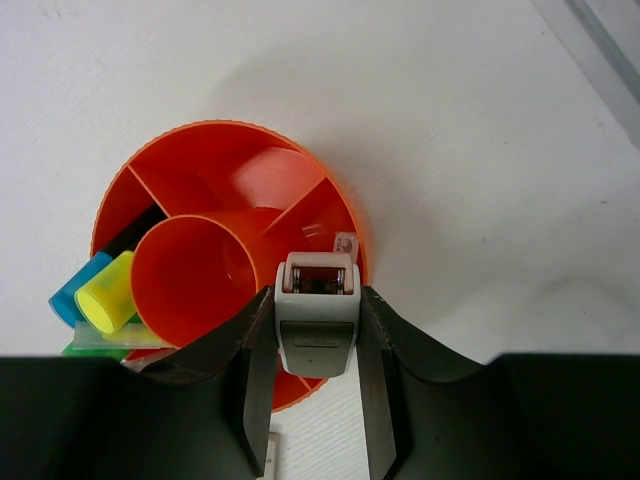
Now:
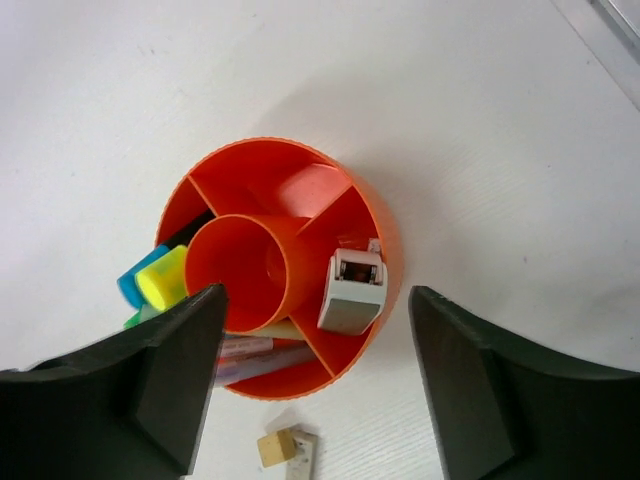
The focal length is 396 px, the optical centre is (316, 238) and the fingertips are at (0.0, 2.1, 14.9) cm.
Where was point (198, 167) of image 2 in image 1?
[139, 155]
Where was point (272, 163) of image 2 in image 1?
[225, 147]
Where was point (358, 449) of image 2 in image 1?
[323, 442]
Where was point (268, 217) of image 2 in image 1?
[227, 215]
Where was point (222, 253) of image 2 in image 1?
[173, 256]
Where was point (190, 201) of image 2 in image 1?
[131, 194]
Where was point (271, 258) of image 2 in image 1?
[230, 258]
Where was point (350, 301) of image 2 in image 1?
[308, 321]
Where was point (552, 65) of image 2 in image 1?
[508, 36]
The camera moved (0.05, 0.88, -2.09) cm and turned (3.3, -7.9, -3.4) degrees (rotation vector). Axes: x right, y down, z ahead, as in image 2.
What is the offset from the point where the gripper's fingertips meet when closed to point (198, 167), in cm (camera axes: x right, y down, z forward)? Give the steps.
Match in image 1: (139, 155)
Lens distortion: small
Corrected for the turn = (139, 155) rotated by (-3.3, 7.9, 3.4) degrees = (207, 174)
Parallax in x = 207 - 198 = 9 px, too small to triangulate
Depth ≈ 23.5 cm
Right of the camera = (x - centre x) × depth / focal length = (198 - 316) × 23.5 / 396 = -7.0 cm
Down from the camera = (y - centre y) × depth / focal length = (167 - 238) × 23.5 / 396 = -4.2 cm
Offset = (right, down, depth) - fingertips = (-7.0, -4.2, 23.5) - (0.0, 2.1, 14.9) = (-7.0, -6.3, 8.6) cm
Would the fingertips close on that exact spot? no
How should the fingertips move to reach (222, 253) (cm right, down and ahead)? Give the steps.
Match in image 1: (173, 256)
Lens distortion: small
Corrected for the turn = (173, 256) rotated by (-3.3, 7.9, 3.4) degrees = (230, 271)
Parallax in y = 271 - 253 = 18 px
Pixels from centre = 271 - 238 = 33 px
Depth = (focal length × move down - pixels from centre × move ahead) / parallax = (396 × 0.88 - 33 × (-2.09)) / 18 = (348.48 - (-68.97)) / 18 = 417.45 / 18 = 23.2 cm
Right of the camera = (x - centre x) × depth / focal length = (222 - 316) × 23.2 / 396 = -5.5 cm
Down from the camera = (y - centre y) × depth / focal length = (253 - 238) × 23.2 / 396 = 0.9 cm
Offset = (right, down, depth) - fingertips = (-5.5, 0.9, 23.2) - (0.0, 2.1, 14.9) = (-5.5, -1.2, 8.3) cm
Would the fingertips close on that exact spot? no
